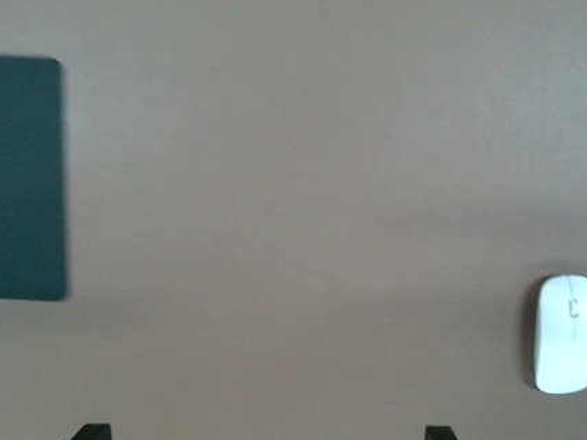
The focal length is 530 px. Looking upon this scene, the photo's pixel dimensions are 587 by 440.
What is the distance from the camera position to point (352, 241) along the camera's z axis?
1.532ft

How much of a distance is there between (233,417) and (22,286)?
0.224 meters

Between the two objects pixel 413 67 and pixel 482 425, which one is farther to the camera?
pixel 482 425

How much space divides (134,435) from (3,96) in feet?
1.053

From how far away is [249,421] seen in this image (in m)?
0.487

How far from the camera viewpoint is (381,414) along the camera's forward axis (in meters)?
0.488

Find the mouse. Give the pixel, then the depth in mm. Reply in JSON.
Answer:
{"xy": [569, 331], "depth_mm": 456}

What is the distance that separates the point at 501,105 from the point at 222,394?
0.356 metres

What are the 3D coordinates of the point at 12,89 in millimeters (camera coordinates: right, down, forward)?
(-232, -107, 447)

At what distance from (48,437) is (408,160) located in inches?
16.47

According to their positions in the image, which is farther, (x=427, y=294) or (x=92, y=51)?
(x=427, y=294)

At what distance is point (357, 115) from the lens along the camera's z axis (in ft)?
1.489

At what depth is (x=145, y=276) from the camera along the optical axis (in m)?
0.469

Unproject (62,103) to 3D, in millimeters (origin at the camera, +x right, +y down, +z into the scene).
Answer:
(-192, -97, 449)

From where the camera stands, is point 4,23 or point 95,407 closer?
point 4,23

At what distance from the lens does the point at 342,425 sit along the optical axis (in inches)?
19.23

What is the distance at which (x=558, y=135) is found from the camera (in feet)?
1.502

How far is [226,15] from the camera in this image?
1.453 feet
